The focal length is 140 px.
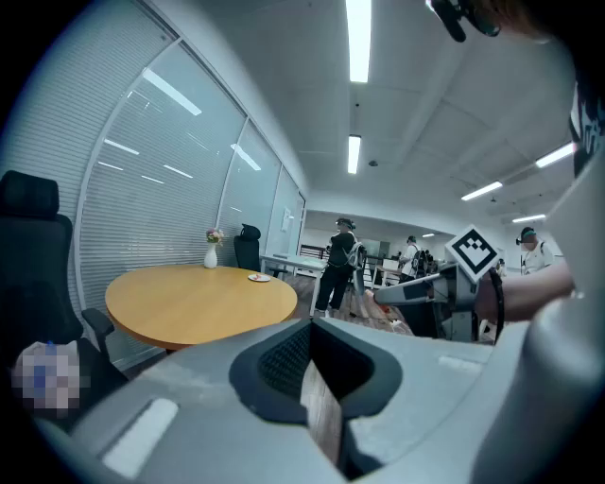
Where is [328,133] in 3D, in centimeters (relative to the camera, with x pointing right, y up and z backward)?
(51.6, 249.8, -272.0)

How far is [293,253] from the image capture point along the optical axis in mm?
3957

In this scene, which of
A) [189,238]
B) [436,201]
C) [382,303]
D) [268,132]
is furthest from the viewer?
[436,201]

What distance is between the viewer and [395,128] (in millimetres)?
2183

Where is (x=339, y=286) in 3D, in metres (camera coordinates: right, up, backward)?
(0.583, -0.722, -2.338)

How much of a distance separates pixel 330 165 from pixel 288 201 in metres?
2.112

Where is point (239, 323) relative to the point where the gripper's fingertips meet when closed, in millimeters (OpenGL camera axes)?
(-233, -218, -317)

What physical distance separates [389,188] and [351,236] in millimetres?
2947

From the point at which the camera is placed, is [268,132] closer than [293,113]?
Yes

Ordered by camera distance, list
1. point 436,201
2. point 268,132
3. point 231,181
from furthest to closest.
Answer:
1. point 436,201
2. point 268,132
3. point 231,181

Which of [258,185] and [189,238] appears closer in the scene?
[189,238]

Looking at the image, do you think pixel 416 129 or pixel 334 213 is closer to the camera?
pixel 416 129

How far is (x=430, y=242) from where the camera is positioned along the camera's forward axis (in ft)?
14.147

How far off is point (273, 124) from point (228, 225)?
1.709 metres

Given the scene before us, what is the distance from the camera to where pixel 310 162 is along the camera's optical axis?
382.8cm

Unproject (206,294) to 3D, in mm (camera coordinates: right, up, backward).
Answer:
(-456, -231, -562)

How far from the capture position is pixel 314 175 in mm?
4238

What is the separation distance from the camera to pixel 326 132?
2692 mm

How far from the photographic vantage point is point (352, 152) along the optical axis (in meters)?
2.345

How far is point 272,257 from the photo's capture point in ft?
7.226

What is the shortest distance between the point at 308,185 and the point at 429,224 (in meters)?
3.908

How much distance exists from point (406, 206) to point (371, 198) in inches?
45.03

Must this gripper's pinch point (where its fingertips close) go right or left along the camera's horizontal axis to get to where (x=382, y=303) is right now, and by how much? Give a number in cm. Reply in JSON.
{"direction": "right", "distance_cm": 11.1}

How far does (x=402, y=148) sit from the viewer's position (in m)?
2.699

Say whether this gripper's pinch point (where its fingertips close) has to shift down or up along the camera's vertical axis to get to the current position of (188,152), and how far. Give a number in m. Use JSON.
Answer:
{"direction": "up", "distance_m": 0.775}

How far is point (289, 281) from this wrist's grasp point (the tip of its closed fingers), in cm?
362.8

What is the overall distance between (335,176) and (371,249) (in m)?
2.729
